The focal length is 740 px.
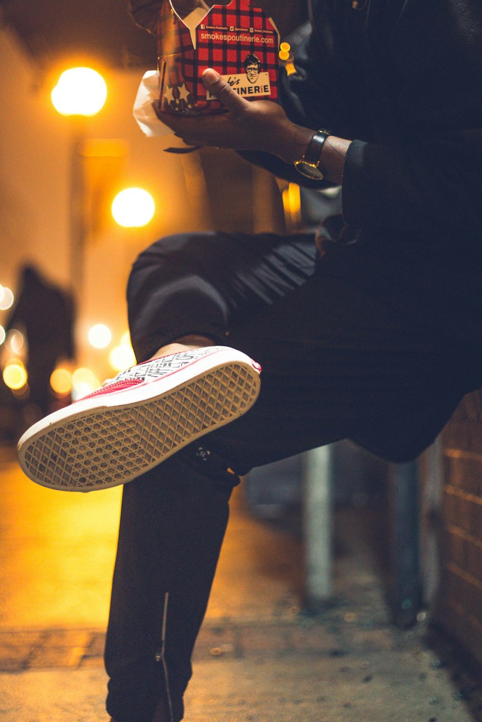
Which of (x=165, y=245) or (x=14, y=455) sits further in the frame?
(x=14, y=455)

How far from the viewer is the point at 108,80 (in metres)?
5.74

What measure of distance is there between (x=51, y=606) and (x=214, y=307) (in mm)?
1854

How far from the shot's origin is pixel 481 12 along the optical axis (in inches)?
48.3

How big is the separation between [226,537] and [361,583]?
106 centimetres

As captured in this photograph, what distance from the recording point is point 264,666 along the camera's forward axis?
2.18 m

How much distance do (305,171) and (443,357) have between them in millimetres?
436

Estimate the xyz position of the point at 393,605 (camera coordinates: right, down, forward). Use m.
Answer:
(0.53, 0.86, 2.60)

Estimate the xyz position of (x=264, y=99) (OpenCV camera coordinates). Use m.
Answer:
(0.04, -0.49, 1.40)

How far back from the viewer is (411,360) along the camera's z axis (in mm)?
1433

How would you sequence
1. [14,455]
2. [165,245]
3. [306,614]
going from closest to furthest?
[165,245], [306,614], [14,455]

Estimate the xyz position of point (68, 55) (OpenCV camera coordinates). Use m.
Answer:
(-1.35, -2.39, 5.85)

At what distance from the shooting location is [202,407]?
3.94ft

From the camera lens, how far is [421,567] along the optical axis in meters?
2.60

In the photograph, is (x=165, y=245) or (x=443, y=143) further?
(x=165, y=245)

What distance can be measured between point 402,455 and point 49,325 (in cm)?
929

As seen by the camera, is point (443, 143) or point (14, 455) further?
point (14, 455)

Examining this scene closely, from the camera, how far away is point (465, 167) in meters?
1.23

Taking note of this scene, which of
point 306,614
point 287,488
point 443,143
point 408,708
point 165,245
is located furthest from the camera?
point 287,488

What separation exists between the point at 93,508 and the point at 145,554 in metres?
4.01

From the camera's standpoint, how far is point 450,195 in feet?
4.07

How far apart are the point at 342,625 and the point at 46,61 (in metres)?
5.31

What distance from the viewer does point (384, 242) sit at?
140cm
